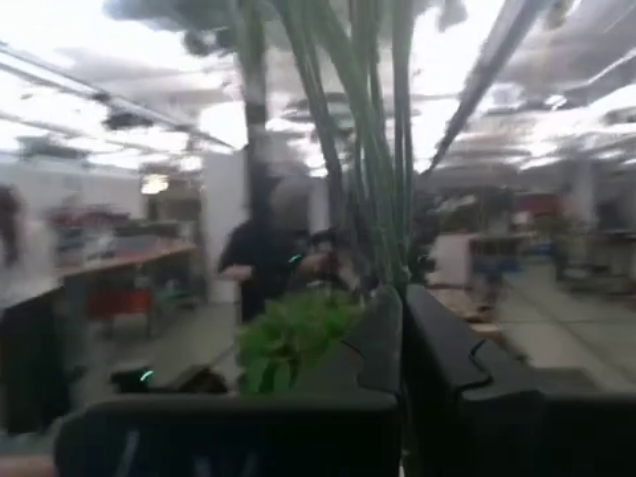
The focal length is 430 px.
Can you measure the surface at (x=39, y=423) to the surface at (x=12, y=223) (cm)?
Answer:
Close to 139.0 centimetres.
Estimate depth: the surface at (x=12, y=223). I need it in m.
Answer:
Around 3.223 metres.
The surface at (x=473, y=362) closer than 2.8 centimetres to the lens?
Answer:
No
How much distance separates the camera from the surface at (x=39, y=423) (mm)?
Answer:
2992 millimetres from the camera.
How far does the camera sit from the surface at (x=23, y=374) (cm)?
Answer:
294.1 centimetres, roughly.
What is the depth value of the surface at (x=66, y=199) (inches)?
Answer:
Its depth is about 168.3 inches.
